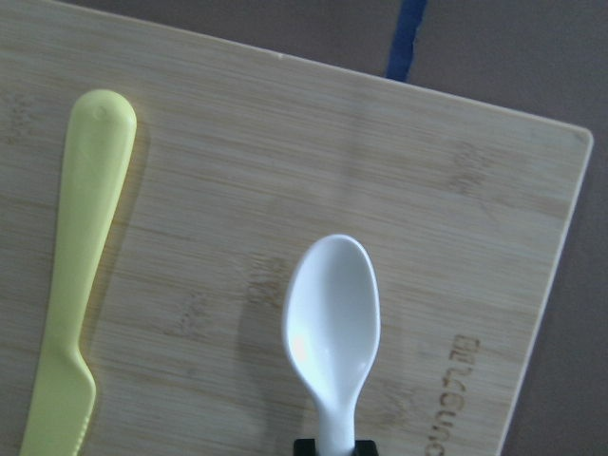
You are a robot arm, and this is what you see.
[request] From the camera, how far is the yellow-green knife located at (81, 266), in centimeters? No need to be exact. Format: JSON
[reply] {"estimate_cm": 16}
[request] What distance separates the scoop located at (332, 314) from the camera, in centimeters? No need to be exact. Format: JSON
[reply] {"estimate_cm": 16}
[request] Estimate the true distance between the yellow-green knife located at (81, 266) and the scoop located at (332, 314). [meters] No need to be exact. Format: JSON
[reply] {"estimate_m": 0.09}
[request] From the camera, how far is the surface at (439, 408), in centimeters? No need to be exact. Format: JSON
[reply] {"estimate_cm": 17}
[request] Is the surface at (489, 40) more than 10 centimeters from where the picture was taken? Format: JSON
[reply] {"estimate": true}
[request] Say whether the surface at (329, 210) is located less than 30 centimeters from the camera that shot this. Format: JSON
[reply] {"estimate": true}
